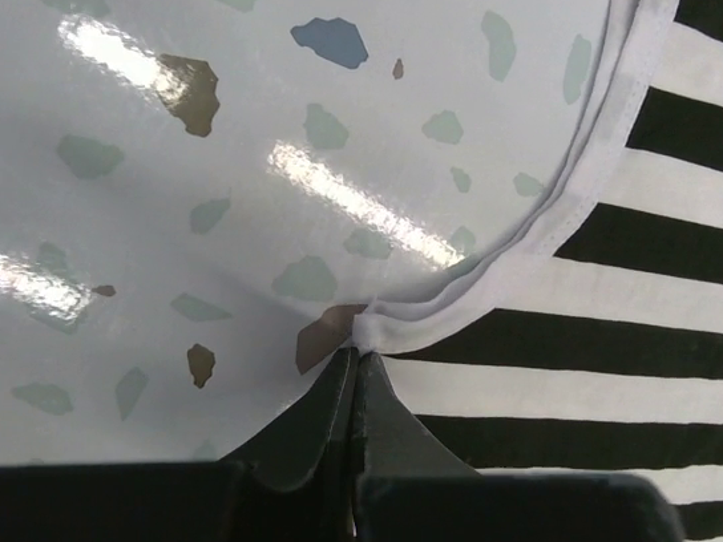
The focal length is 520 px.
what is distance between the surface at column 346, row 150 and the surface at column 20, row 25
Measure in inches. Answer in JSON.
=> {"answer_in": 3.0}
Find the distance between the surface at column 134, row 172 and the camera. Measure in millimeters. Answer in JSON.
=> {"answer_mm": 128}
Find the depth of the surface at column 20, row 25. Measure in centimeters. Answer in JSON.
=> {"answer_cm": 11.6}
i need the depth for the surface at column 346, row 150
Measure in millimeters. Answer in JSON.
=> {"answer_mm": 140}
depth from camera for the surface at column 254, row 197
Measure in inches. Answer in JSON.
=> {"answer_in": 5.4}
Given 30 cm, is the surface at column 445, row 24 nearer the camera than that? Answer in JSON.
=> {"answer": true}
